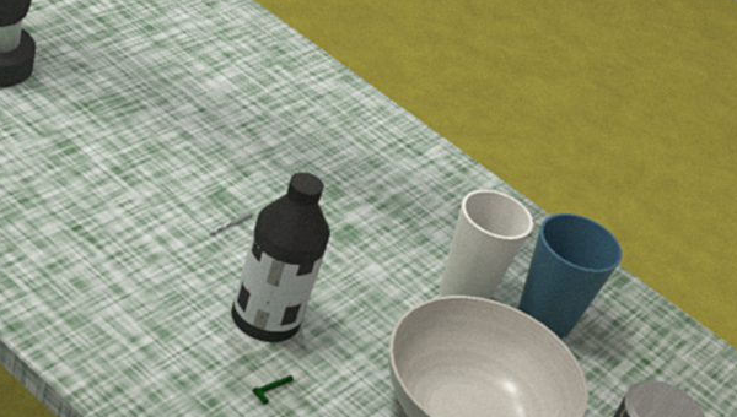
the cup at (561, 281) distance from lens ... 4 ft
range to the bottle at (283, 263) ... 4 ft
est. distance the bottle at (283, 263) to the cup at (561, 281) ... 1 ft
